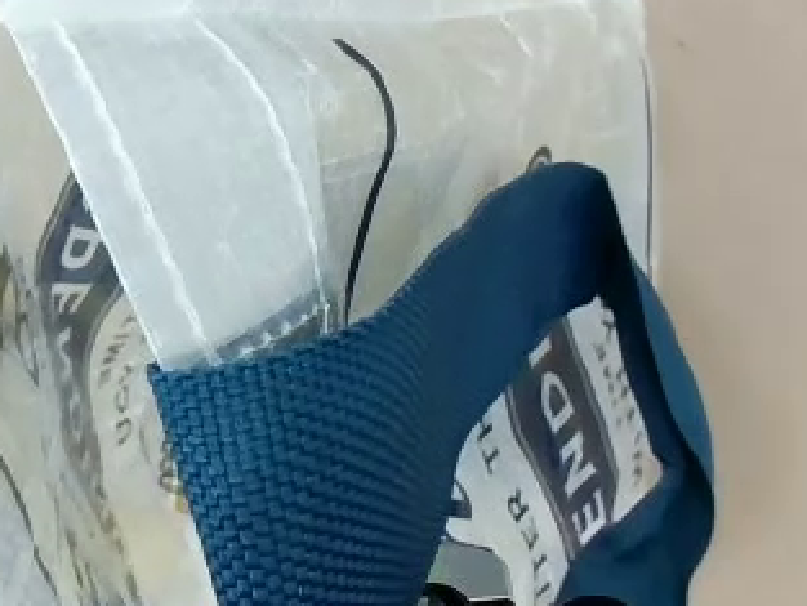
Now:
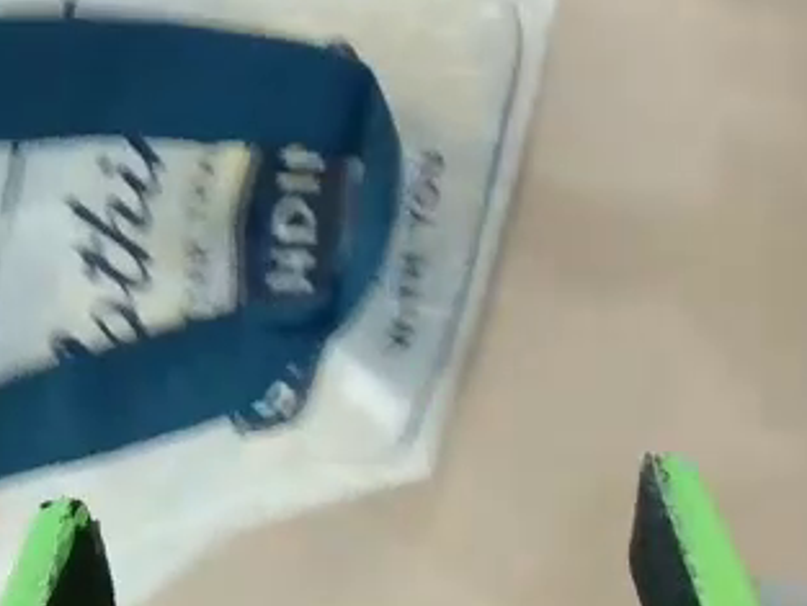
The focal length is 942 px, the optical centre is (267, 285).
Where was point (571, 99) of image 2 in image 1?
[676, 104]
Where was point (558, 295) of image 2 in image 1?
[716, 323]
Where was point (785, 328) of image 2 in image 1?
out of view
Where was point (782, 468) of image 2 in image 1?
out of view
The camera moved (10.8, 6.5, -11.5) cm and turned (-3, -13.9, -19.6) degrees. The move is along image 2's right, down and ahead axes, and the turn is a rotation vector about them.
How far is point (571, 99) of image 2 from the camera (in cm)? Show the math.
In image 1: (676, 104)
Lens distortion: too large to triangulate
Estimated depth ≈ 38.7 cm
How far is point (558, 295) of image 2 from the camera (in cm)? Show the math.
In image 1: (716, 323)
Lens distortion: too large to triangulate
Estimated depth ≈ 40.3 cm
